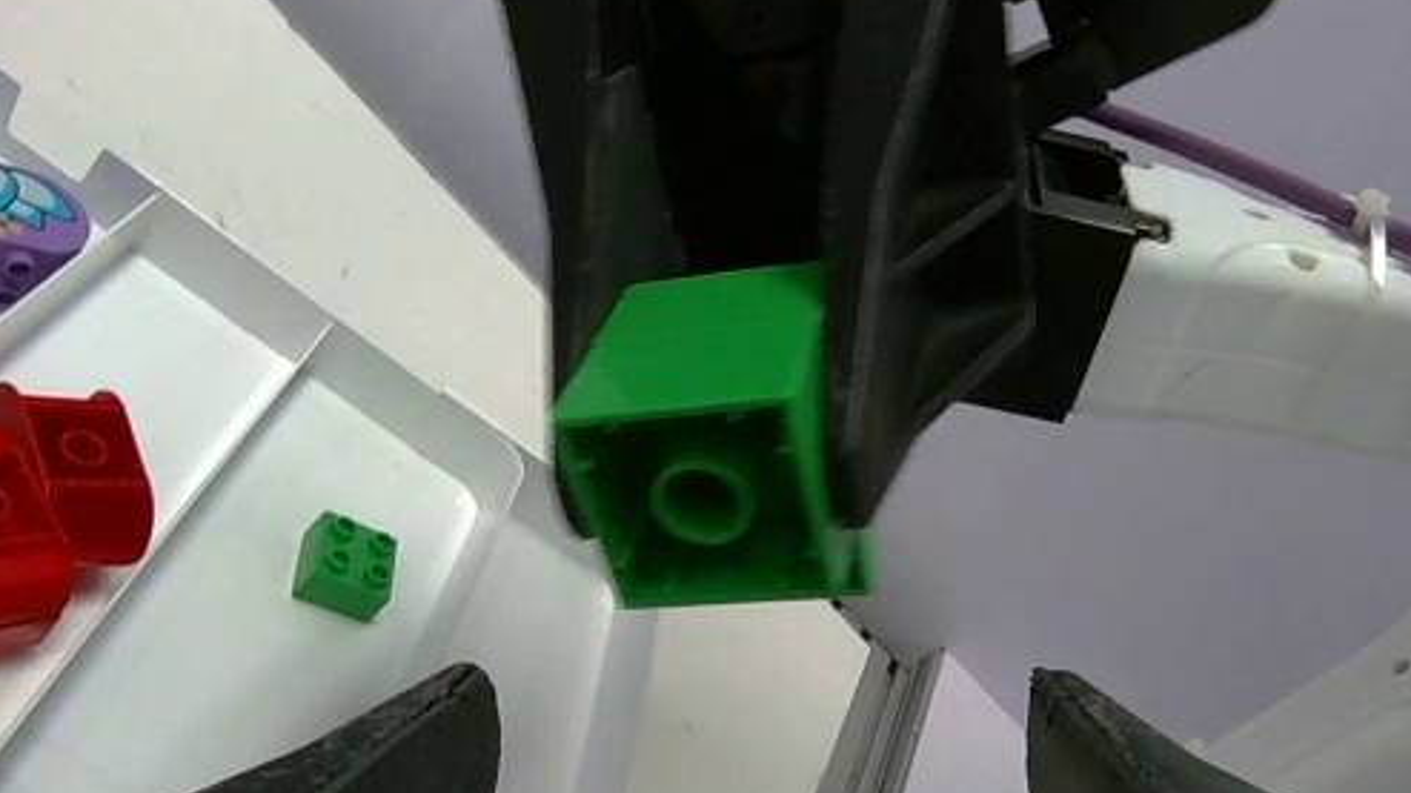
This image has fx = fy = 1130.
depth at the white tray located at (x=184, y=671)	38.4 centimetres
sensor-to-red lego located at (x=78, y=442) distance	35.8 centimetres
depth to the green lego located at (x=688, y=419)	14.6 centimetres
